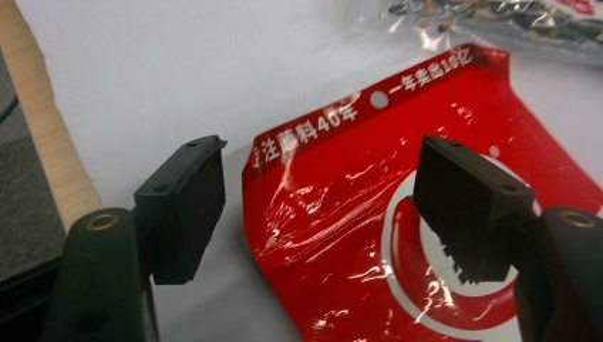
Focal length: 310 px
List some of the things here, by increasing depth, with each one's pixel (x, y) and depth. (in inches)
red plastic packet: [332, 227]; 4.4 in
clear plastic bag: [568, 30]; 6.6 in

